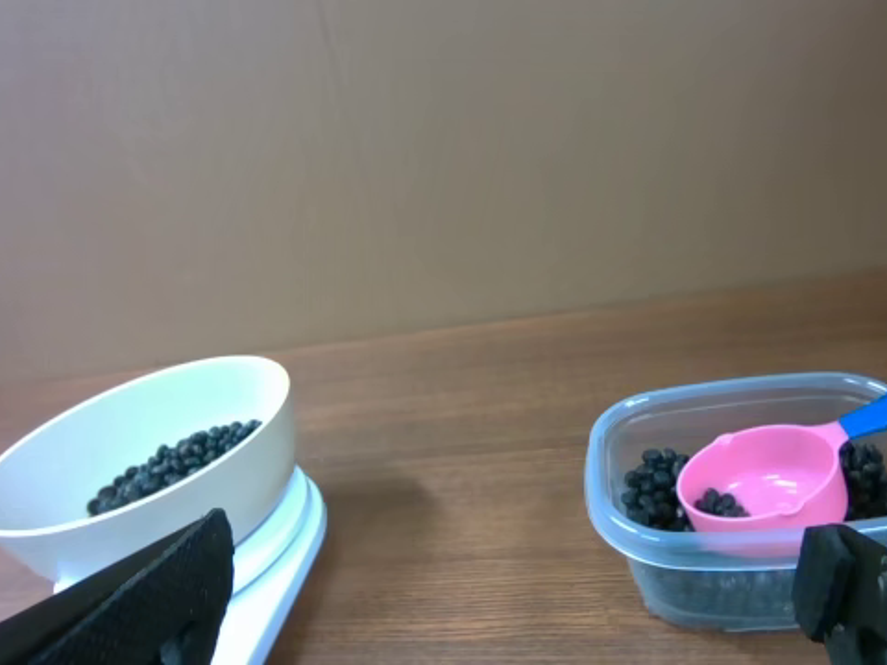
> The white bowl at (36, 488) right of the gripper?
No.
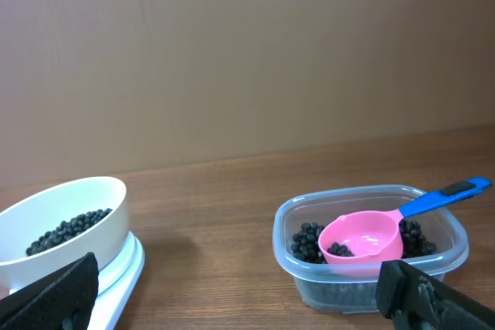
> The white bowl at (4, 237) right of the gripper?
No.
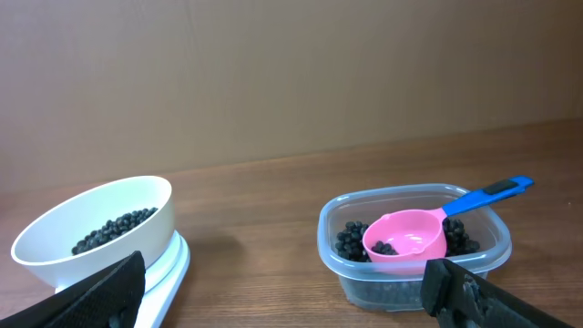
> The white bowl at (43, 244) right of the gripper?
No.
